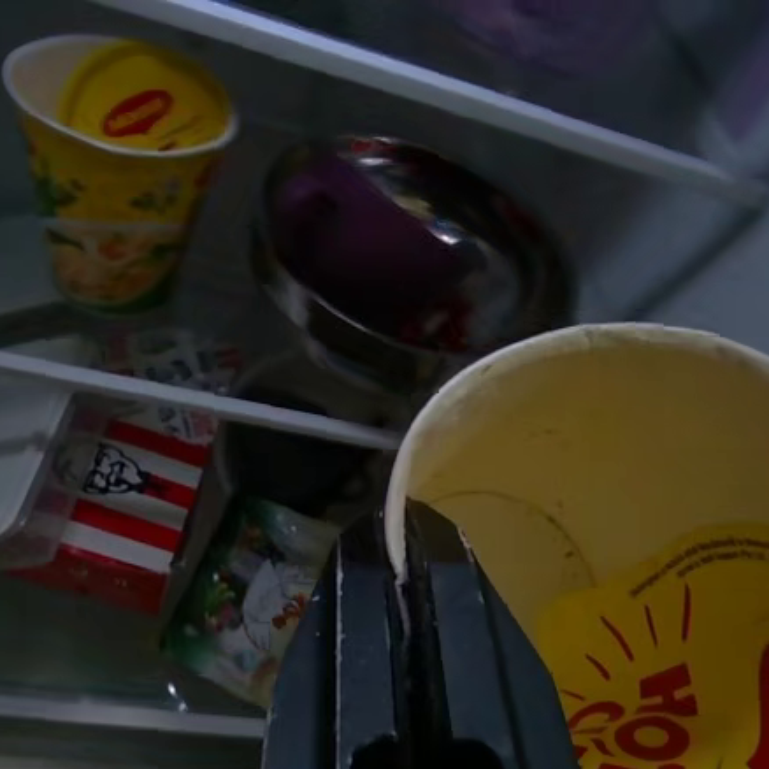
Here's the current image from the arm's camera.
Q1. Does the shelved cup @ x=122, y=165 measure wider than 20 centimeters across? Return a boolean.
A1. false

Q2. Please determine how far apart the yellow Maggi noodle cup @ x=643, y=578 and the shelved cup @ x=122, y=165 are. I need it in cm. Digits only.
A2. 27.1

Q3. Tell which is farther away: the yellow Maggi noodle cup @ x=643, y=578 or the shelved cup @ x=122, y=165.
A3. shelved cup

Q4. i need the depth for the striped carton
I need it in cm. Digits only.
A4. 50.8

